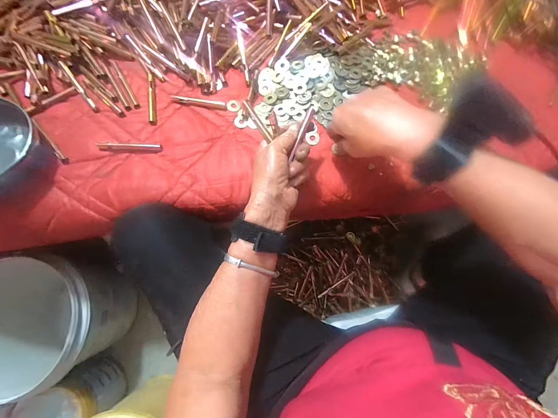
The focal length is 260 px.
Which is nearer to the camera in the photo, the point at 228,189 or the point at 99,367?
the point at 228,189

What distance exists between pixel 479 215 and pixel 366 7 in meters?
0.43

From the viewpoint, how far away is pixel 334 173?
15.12 inches

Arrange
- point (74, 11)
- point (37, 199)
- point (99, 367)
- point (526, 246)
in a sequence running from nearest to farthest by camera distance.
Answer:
point (526, 246), point (37, 199), point (74, 11), point (99, 367)

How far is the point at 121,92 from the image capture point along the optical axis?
0.41 m

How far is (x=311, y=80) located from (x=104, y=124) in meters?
0.33

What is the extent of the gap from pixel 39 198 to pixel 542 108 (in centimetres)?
80.3

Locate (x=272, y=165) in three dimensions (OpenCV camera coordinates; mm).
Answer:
(-8, -50, 296)

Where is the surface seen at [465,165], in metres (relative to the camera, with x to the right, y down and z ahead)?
(0.167, -0.039, 0.231)

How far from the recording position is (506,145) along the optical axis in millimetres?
220

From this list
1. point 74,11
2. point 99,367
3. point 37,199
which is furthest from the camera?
point 99,367

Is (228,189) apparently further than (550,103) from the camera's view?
No

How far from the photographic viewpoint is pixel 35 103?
382 mm

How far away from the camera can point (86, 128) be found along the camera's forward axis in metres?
0.39

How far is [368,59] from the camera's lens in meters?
0.43

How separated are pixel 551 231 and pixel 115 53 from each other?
59.8 cm

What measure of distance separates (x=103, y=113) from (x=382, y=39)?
18.80 inches

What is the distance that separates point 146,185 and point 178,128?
4.08 inches

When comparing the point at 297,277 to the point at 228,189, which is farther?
the point at 297,277

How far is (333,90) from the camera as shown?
418 mm

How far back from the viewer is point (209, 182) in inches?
14.79

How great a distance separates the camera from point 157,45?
42.4 centimetres

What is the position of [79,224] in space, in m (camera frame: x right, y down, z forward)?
(-0.285, 0.022, 0.368)
